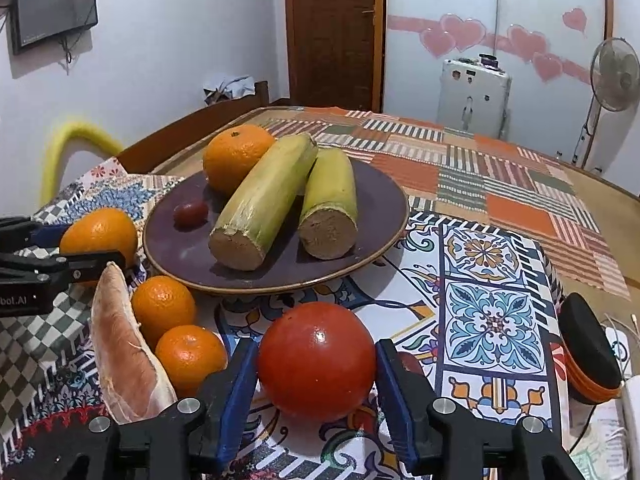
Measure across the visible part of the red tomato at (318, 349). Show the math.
Real size ≈ 4.5 cm
Endpoints: (307, 419), (327, 302)
Size in pixels = sqrt((327 - 307)^2 + (419 - 302)^2) = 119 px
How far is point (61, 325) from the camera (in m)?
0.161
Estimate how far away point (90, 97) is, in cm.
93.2
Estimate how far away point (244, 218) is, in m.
0.163
